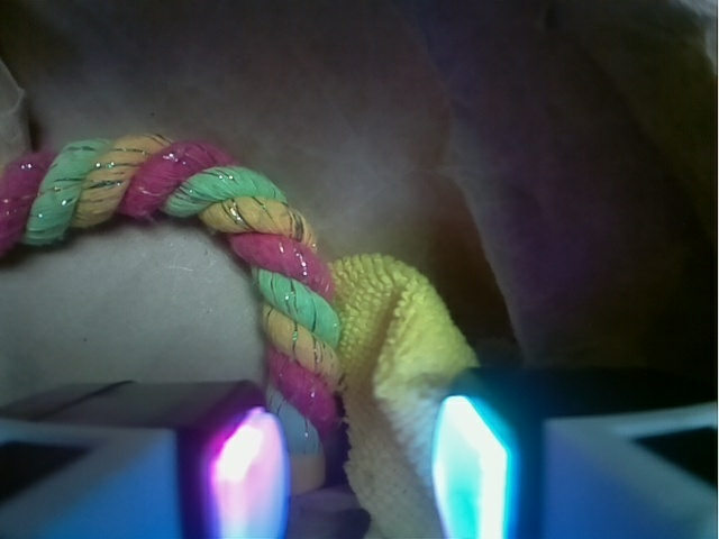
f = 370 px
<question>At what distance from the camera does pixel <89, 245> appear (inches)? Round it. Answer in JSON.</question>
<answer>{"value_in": 3}</answer>
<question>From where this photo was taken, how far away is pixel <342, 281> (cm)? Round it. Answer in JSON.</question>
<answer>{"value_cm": 9}</answer>
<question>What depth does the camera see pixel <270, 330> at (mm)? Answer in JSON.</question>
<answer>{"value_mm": 84}</answer>
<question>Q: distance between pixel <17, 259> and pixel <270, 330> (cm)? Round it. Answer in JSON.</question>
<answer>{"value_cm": 6}</answer>
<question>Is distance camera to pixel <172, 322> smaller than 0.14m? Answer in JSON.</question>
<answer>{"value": true}</answer>
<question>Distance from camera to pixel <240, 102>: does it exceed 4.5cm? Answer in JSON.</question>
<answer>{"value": true}</answer>
